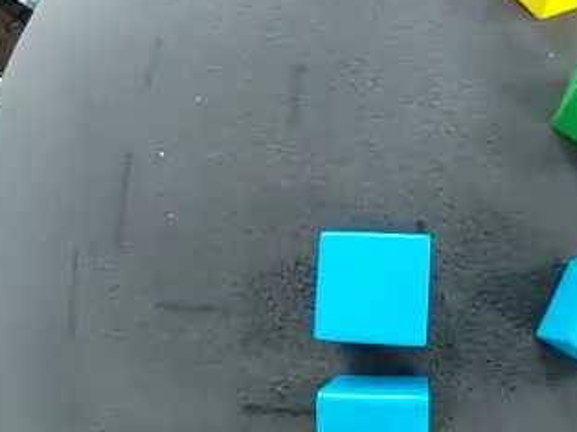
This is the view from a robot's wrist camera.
- Say which is more distant from the camera: the spot at x=311, y=364 or the spot at x=193, y=250. Reply in plain English.
- It would be the spot at x=193, y=250.
- Say which is more distant from the camera: the spot at x=452, y=256 or the spot at x=188, y=392. Reply in plain English.
- It would be the spot at x=188, y=392.
- Say which is more distant from the camera: the spot at x=423, y=263 or the spot at x=300, y=269. Reply in plain English.
- It would be the spot at x=300, y=269.
- Taking 6.9 cm as the threshold, is the spot at x=265, y=138 beyond it from the camera? (yes/no)
- yes
- Give the 3D distance separating the spot at x=193, y=250 and the spot at x=452, y=256. A rough figure will do. Reply in plain English.
- That's roughly 10 cm.
